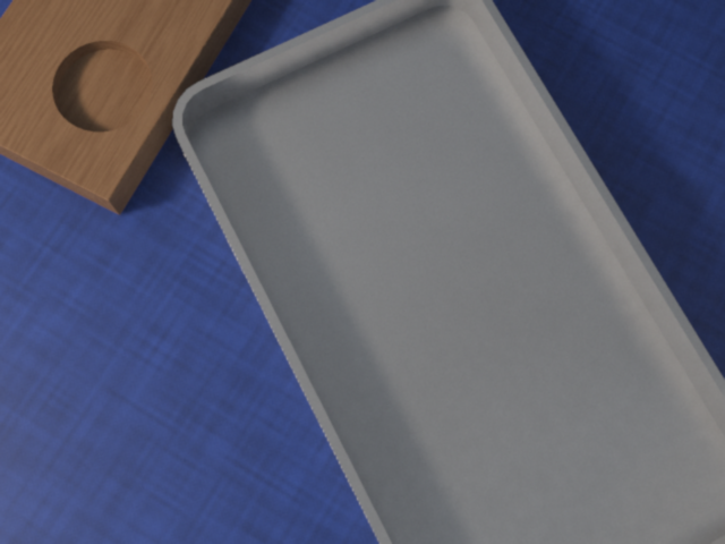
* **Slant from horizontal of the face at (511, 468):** 0 degrees
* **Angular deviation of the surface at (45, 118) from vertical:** 90 degrees
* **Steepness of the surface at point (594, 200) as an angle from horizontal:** 90 degrees
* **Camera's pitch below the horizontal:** 76 degrees
